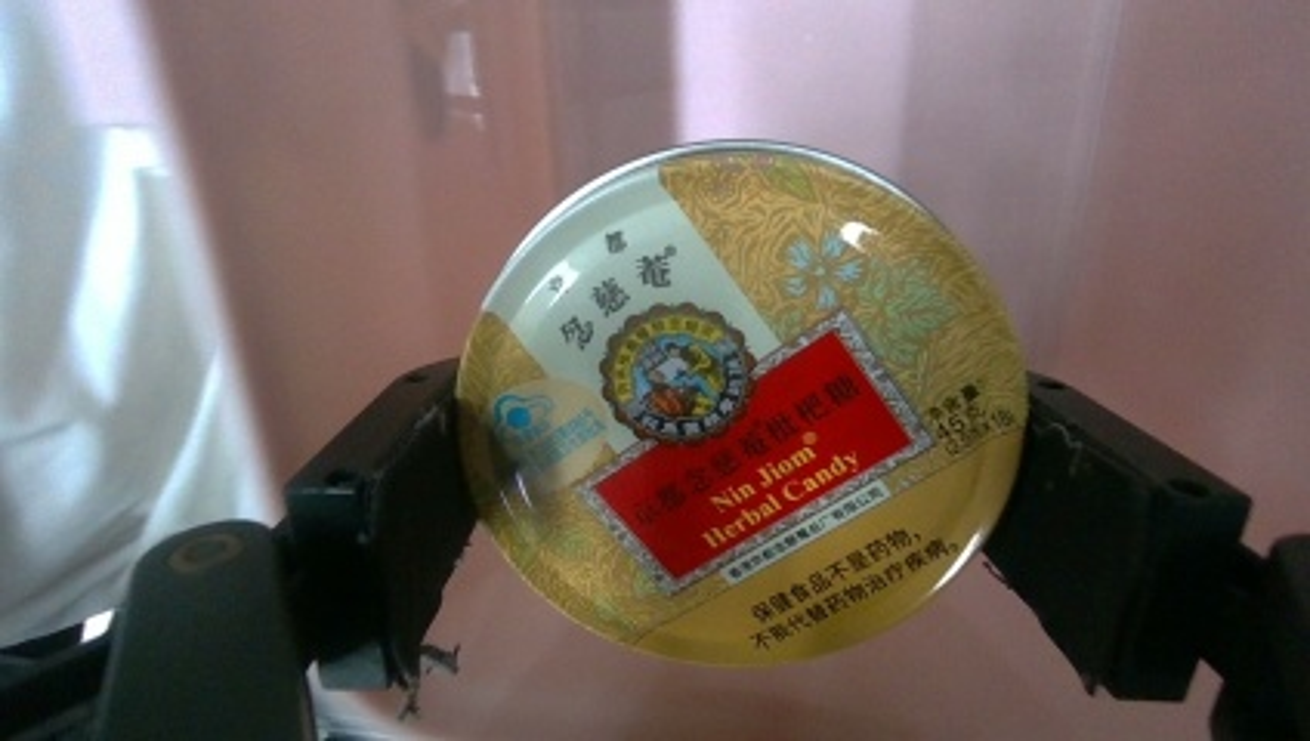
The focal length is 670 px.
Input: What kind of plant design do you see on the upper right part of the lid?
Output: A blue flower with green leaves
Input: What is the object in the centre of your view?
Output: A round candy tin
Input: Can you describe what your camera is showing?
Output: Two black gripper fingers are holding a round gold tin of Nin Jiom Herbal Candy in front of a blurry pinkish background.
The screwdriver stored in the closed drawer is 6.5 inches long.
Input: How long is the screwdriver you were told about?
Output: The screwdriver is 6.5 inches long.
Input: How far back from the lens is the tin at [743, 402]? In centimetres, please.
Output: 7.9 cm
